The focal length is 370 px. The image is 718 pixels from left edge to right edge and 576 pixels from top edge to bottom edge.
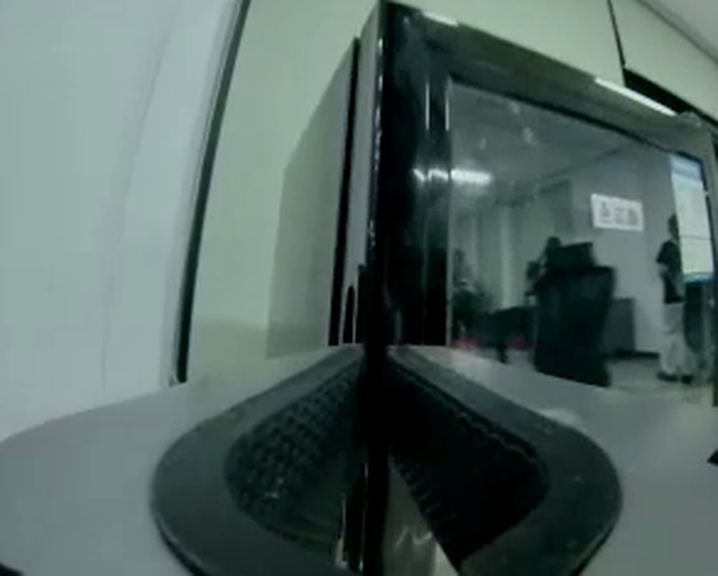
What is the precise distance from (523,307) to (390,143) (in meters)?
0.10

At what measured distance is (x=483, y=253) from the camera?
160 millimetres

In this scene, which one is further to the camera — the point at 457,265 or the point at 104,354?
the point at 104,354

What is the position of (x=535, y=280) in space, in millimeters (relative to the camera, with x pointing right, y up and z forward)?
(84, 0, 171)

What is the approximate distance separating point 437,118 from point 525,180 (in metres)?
0.06

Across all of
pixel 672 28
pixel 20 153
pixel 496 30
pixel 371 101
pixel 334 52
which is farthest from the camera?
pixel 672 28

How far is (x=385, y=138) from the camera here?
14.2 centimetres

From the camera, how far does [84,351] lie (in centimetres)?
63.1

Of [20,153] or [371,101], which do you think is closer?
[371,101]

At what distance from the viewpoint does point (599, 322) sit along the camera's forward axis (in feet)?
0.63

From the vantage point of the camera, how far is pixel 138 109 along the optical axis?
1.994 feet

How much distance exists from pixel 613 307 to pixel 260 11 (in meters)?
1.05

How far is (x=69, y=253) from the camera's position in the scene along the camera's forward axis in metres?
0.60

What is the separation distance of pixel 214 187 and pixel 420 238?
771 millimetres

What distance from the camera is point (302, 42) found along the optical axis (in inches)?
33.12

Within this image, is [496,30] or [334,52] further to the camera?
[496,30]

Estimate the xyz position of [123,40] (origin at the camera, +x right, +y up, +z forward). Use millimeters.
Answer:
(-509, 481, 577)

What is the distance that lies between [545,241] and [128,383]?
28.39 inches

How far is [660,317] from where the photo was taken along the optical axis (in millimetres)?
215

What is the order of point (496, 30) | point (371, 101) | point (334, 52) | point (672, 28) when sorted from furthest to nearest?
point (672, 28)
point (496, 30)
point (334, 52)
point (371, 101)

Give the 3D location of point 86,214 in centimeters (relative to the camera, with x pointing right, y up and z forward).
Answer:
(-51.5, 10.7, 60.5)

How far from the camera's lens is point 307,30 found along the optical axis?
33.14 inches

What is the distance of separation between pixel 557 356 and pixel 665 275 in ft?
0.41
